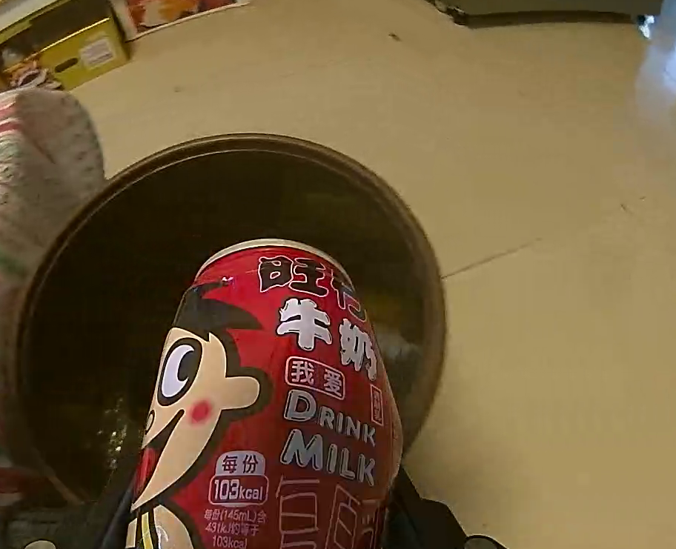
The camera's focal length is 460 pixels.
Ranking the surface at 1,214 and the surface at 203,491 by distance from the camera, which comes out farther? -> the surface at 1,214
Depth reading at the surface at 582,298, in mm? No need to be exact. -> 553 millimeters
Can you tell me whether the surface at 459,467 or the surface at 130,324 is closer to the camera? -> the surface at 130,324
